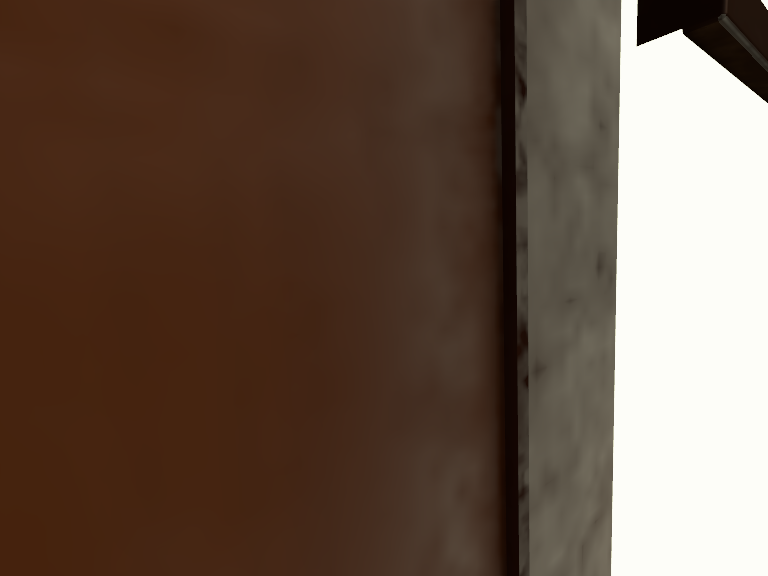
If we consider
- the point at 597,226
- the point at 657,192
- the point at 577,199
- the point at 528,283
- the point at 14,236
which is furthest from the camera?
the point at 597,226

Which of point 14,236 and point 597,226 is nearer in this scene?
point 14,236

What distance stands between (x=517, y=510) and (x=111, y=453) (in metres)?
0.240

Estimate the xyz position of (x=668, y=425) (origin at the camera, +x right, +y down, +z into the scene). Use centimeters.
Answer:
(13.8, 6.7, 19.0)

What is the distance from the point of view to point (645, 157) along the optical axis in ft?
0.614

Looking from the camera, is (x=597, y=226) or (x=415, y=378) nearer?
(x=415, y=378)

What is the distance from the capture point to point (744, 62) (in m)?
0.204

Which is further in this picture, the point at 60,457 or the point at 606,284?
the point at 606,284

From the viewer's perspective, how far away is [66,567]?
0.127 meters

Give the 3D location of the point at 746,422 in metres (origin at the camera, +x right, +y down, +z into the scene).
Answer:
(0.267, 0.099, 0.288)

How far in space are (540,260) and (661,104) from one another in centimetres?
12.0

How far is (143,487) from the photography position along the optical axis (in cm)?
13.9

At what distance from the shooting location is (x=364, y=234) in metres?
0.189

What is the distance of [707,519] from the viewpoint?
240 mm

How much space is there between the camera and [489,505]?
0.260 m

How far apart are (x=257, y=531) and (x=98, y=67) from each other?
18.2 centimetres

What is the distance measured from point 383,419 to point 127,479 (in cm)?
11.1

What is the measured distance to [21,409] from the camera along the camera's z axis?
11.8cm

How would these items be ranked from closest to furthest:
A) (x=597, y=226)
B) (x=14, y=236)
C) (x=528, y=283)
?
(x=14, y=236) → (x=528, y=283) → (x=597, y=226)

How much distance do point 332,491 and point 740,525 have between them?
32.4 centimetres

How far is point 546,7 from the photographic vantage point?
0.874 ft

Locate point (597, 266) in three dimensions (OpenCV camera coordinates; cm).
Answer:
(18.1, -1.8, 33.1)

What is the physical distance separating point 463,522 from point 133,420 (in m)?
0.202
